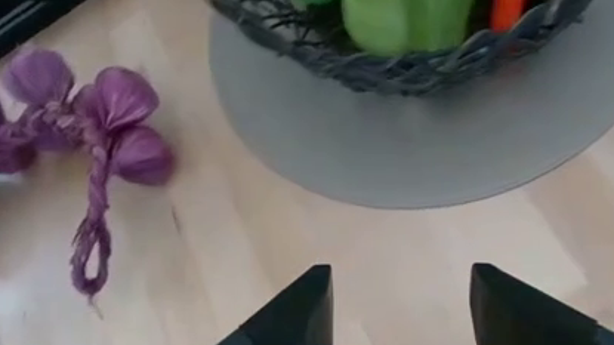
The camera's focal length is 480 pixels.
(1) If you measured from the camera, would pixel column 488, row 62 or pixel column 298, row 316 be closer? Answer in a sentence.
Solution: Of pixel column 298, row 316 and pixel column 488, row 62, the one nearer the lens is pixel column 298, row 316.
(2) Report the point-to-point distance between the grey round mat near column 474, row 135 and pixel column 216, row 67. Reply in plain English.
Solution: Straight-line distance, the grey round mat near column 474, row 135 to pixel column 216, row 67: 9.3 inches.
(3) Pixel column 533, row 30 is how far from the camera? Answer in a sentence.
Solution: Pixel column 533, row 30 sits 9.5 inches from the camera.
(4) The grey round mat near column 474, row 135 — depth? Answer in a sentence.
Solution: In camera coordinates, the grey round mat near column 474, row 135 has a depth of 13.2 inches.
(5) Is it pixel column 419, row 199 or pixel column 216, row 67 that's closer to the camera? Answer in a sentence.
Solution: In the comparison between pixel column 419, row 199 and pixel column 216, row 67, the closer to the camera is pixel column 419, row 199.
